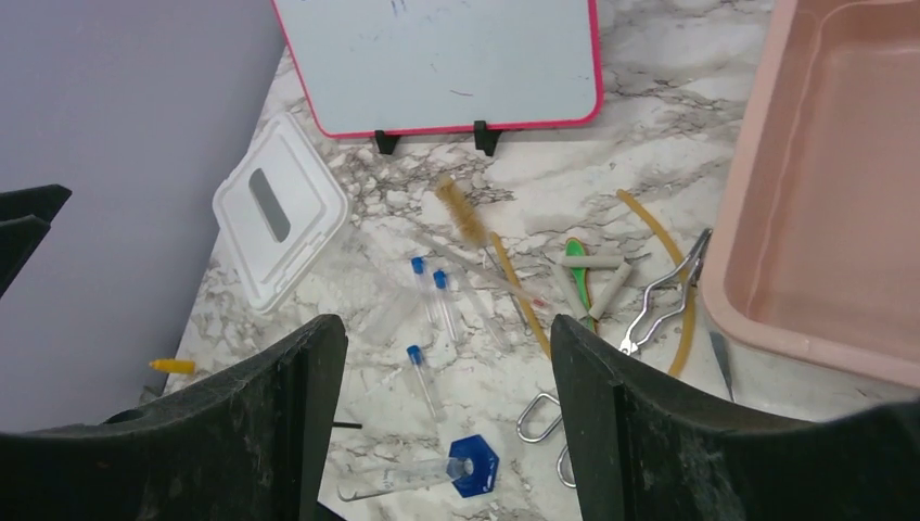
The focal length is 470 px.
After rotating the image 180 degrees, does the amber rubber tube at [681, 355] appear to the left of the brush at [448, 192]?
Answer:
yes
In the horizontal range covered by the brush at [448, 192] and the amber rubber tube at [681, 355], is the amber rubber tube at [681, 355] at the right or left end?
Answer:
right
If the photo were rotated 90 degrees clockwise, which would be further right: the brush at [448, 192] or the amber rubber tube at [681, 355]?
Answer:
the brush
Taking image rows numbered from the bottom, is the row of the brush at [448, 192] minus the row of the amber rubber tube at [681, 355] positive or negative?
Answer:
positive
